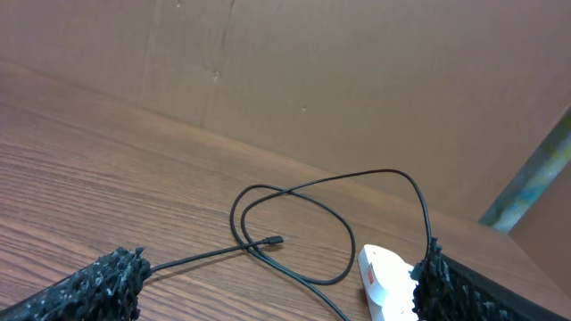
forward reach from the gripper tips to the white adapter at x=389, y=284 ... 15.3 cm
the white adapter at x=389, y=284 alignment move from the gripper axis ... right by 11.3 cm, then down by 17.9 cm
